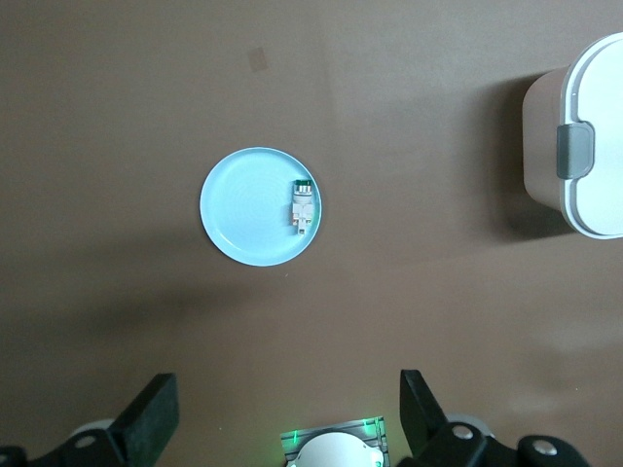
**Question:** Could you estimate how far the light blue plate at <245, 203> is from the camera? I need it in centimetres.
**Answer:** 58.7 cm

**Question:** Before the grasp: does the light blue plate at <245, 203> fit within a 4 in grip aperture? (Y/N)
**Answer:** N

